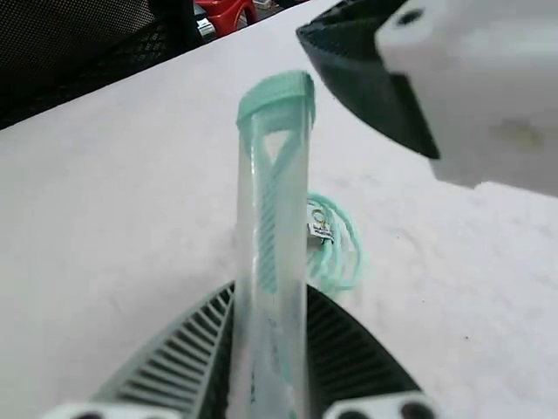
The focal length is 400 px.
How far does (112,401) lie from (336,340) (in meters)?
0.052

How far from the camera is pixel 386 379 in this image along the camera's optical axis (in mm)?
84

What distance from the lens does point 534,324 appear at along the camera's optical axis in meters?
0.233

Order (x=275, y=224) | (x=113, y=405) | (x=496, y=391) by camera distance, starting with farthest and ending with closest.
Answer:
1. (x=496, y=391)
2. (x=275, y=224)
3. (x=113, y=405)

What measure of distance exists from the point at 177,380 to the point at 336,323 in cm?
4.3

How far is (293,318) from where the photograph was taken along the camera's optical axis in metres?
0.108

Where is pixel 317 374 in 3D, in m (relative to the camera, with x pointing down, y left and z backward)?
(0.039, -0.011, -0.092)

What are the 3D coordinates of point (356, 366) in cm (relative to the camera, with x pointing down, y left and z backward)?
(3.6, -2.0, -9.0)

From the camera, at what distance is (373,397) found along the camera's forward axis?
0.080 meters

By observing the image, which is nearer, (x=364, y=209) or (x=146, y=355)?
(x=146, y=355)

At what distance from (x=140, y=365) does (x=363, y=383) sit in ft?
0.156

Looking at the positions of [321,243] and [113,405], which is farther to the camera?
[321,243]

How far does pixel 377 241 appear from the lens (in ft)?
0.856

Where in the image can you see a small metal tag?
(317, 230)

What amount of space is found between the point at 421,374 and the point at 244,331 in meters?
0.149

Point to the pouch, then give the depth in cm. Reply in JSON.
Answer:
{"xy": [271, 218], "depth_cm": 11.8}

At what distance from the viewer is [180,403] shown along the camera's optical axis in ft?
0.261

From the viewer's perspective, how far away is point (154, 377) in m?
0.083

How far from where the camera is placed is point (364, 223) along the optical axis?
267mm
